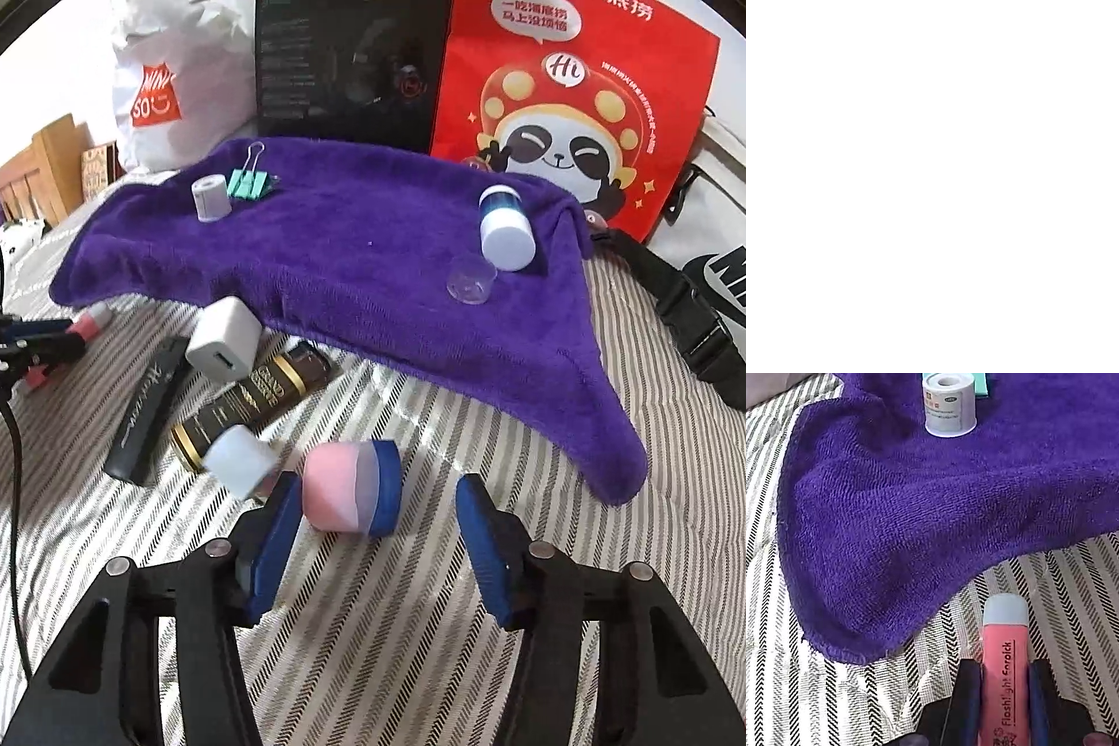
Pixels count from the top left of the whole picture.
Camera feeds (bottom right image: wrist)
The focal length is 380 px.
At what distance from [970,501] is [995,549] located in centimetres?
2.8

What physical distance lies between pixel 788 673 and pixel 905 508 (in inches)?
3.09

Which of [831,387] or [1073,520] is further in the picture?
[831,387]

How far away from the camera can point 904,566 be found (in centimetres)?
13.3

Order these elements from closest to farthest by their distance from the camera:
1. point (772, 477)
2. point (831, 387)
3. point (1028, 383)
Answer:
point (772, 477) < point (1028, 383) < point (831, 387)

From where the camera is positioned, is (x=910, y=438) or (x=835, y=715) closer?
(x=835, y=715)

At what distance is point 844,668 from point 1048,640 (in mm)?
77

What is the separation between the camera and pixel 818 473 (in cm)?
13.9

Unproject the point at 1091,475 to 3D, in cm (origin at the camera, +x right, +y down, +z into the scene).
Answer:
(5.8, -3.2, 12.8)

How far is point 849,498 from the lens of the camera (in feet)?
0.421

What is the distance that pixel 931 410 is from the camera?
0.193 metres

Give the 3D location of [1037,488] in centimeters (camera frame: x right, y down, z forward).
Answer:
(3.7, -2.6, 12.9)

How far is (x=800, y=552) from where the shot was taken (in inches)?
5.17

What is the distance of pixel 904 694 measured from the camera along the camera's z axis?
0.409 feet

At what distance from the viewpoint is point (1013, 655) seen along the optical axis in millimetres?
116

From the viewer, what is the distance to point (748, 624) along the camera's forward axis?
152mm

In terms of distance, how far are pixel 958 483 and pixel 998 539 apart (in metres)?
0.030
